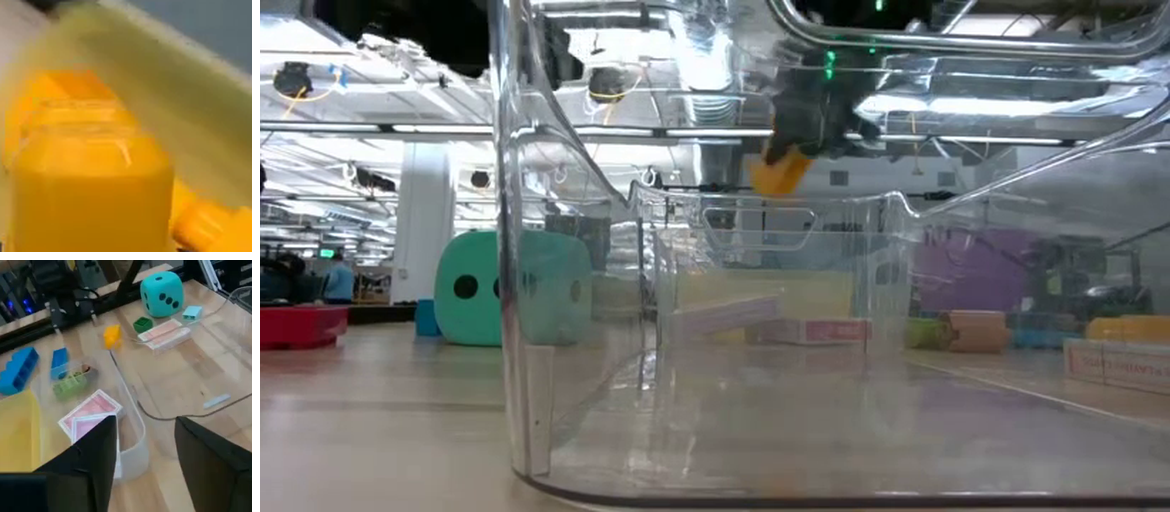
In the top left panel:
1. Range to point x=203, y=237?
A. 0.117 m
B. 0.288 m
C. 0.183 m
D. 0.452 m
B
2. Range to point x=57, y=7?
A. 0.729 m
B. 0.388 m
B
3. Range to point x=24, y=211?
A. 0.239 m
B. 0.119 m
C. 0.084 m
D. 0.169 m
C
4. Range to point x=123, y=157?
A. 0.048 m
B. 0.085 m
B
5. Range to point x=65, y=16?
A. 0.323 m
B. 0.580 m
A
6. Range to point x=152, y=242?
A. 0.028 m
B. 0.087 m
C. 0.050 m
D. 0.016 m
B
